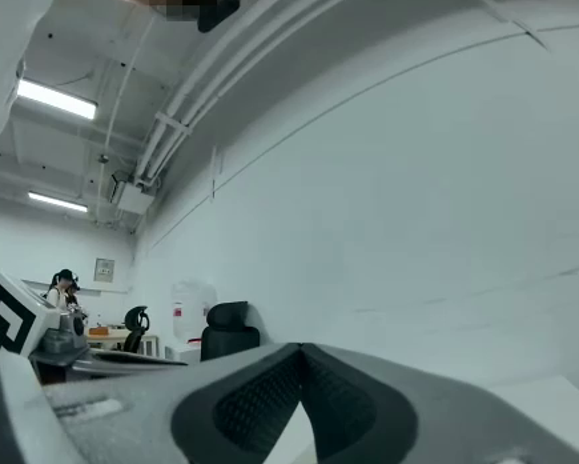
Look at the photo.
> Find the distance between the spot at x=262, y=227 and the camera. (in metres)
1.216 m
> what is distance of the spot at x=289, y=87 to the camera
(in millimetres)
1431 mm
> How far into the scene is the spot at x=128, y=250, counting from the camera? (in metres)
4.347 m
